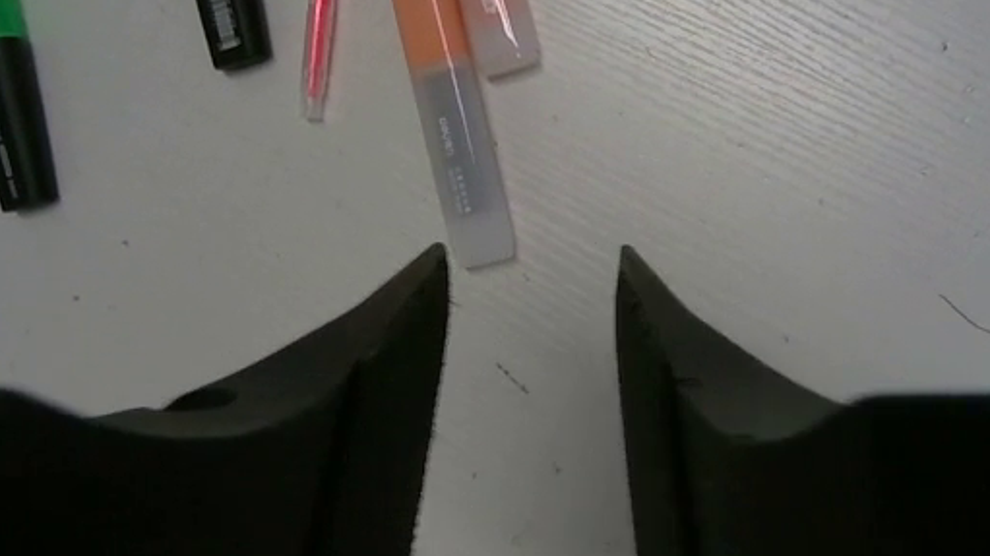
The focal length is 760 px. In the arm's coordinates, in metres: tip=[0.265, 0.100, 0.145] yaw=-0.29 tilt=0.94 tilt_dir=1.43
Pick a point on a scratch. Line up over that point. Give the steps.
Scratch: pixel (954, 307)
Going straight down, the gripper lands at: (620, 237)
Error right in the picture ≈ 0.115 m
Error up in the picture ≈ -0.022 m
Picture right, in the arm's axes = (cos(yaw), sin(yaw)) = (cos(-0.29), sin(-0.29)) = (0.958, -0.286)
Picture up, in the arm's axes = (-sin(yaw), cos(yaw)) = (0.286, 0.958)
Move = error right · picture right + error up · picture up = 0.115 · (0.958, -0.286) + (-0.022) · (0.286, 0.958) = (0.104, -0.054) m
Target = tip + move = (0.265, 0.100) + (0.104, -0.054) = (0.369, 0.046) m
Distance to move = √(0.104² + (-0.054)²) = 0.117 m
Lined up to begin with (within 0.02 m)? 0.117 ≥ 0.02, so no
